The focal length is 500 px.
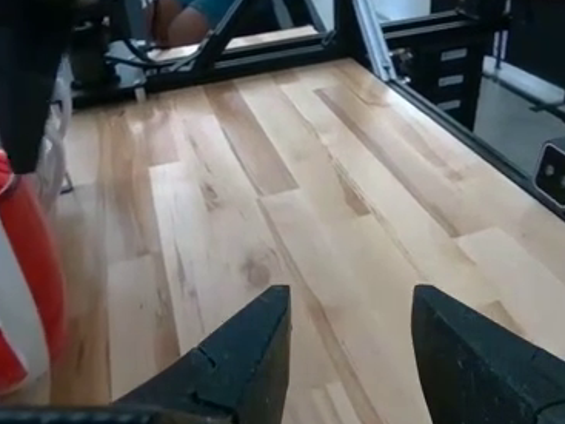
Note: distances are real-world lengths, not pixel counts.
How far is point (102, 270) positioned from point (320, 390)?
20.5 cm

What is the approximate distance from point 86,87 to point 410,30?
47.1 centimetres

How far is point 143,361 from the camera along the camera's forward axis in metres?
0.321

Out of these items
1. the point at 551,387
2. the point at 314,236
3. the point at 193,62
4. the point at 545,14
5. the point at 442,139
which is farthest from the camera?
the point at 545,14

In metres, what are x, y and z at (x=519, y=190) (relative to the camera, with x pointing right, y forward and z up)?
(0.212, 0.432, 0.019)

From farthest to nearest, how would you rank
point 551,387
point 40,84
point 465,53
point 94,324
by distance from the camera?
point 465,53 > point 94,324 > point 40,84 > point 551,387

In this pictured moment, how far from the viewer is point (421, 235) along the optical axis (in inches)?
15.60

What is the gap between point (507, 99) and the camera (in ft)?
7.851

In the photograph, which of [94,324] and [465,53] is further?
[465,53]

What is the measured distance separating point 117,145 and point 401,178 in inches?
12.56

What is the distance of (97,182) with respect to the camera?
1.677 ft

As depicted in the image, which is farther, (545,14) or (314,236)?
(545,14)

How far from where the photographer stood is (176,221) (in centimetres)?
44.5

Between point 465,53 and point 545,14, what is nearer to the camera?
point 465,53

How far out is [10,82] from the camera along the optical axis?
0.611 ft

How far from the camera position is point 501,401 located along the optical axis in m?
0.066

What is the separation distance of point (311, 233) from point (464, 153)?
0.637ft

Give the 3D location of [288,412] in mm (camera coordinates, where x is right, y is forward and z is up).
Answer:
(4, 281, -114)

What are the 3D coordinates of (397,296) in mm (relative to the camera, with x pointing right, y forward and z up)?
(81, 345, -59)

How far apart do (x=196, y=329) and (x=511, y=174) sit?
1.031 feet

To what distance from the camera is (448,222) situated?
1.332 feet

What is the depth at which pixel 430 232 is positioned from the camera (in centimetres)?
39.9

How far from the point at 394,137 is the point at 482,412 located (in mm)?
482
